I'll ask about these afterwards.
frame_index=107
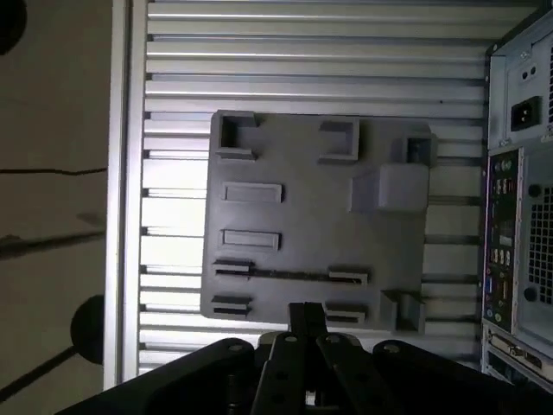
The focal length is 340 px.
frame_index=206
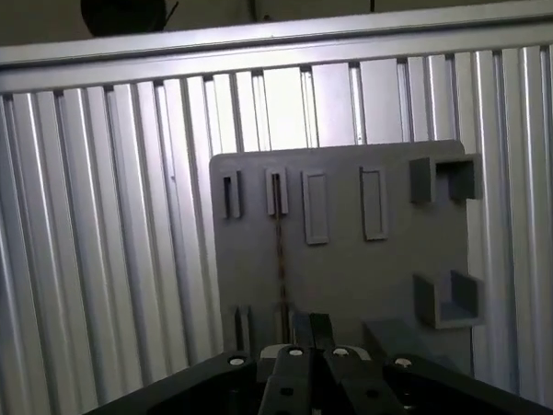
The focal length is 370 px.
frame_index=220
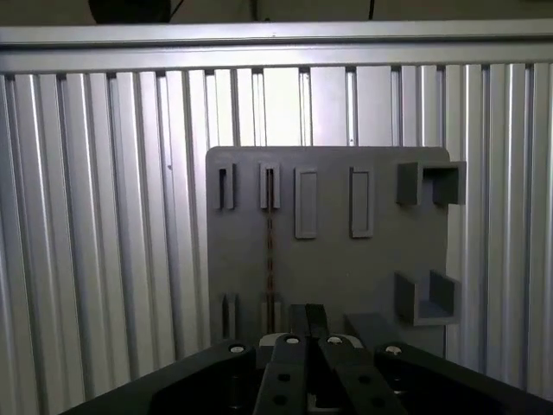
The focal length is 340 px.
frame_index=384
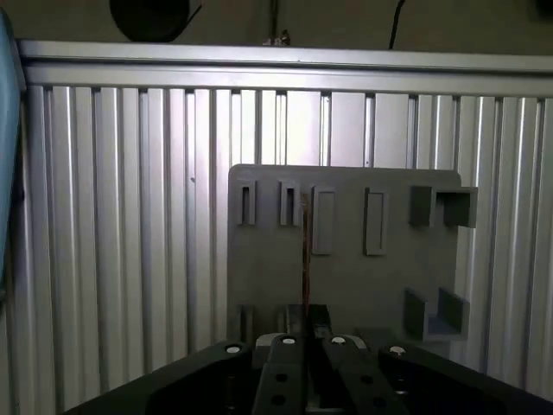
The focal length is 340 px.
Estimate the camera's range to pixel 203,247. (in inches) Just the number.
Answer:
11.9
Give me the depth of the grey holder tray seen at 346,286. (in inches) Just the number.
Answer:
11.9
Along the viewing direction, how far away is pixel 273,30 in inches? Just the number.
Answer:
42.2
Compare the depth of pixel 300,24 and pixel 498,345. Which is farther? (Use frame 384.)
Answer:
pixel 300,24
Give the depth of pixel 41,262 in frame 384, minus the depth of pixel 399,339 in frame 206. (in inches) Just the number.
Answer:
1.6
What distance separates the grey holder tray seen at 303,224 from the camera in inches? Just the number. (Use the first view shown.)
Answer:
13.2
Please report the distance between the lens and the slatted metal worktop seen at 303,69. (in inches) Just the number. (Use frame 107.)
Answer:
13.4
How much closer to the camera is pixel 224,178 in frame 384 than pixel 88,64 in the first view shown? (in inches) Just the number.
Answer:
32.6
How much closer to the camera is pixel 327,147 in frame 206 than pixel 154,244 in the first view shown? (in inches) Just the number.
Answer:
2.3
